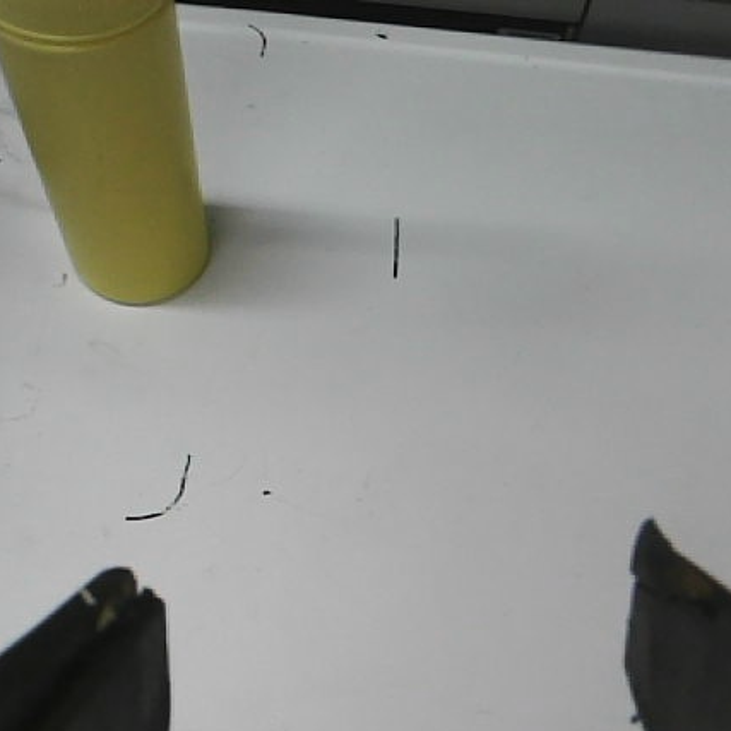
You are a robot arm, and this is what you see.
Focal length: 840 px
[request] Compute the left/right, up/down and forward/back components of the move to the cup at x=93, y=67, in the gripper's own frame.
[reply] 3.7 inches left, then 2.8 inches up, then 7.6 inches forward
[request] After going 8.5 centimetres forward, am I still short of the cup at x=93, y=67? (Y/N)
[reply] Y
